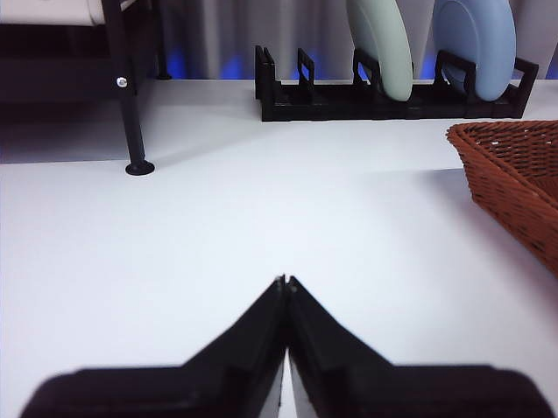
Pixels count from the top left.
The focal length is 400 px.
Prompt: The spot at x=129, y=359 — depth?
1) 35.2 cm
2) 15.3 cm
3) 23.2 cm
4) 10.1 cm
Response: 3

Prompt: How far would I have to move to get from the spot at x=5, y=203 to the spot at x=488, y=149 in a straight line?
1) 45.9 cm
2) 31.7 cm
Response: 1

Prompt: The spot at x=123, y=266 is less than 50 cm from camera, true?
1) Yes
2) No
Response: 1

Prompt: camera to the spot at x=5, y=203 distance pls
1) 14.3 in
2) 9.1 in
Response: 1

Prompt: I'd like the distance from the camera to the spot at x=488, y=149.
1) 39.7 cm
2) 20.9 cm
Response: 1

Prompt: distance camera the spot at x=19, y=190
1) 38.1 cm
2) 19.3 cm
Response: 1

